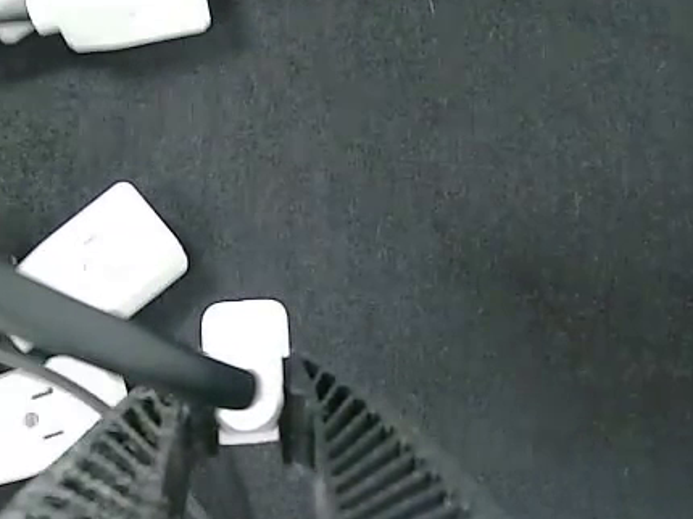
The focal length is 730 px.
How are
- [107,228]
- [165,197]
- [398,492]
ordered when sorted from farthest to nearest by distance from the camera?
[165,197] > [107,228] > [398,492]

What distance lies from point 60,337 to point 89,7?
0.18 metres

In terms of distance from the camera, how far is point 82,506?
0.298ft

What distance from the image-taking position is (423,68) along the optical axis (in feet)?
0.81

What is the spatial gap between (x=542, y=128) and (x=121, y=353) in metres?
0.18

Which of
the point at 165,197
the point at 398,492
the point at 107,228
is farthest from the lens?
the point at 165,197

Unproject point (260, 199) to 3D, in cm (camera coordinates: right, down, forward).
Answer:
(-2.8, -2.0, 23.6)

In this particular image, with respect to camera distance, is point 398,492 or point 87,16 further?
point 87,16

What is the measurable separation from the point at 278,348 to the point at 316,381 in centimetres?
1.0

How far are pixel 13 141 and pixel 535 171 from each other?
172 millimetres

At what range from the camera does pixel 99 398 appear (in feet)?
0.67

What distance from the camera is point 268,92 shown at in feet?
0.80

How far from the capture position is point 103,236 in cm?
21.4

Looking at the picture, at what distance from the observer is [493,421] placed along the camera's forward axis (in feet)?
0.73

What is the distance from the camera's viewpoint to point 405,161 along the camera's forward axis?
0.784ft

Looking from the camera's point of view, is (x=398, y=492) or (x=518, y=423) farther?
(x=518, y=423)

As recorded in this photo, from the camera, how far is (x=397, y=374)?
22.5 cm

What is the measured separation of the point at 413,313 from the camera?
9.00 inches

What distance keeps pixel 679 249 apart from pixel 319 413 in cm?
16.1

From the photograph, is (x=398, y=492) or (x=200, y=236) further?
(x=200, y=236)

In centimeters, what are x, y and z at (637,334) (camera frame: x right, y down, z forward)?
(8.8, 2.3, 22.8)

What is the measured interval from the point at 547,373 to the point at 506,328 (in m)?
0.02

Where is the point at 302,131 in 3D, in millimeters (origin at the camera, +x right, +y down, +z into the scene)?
(-15, -42, 241)
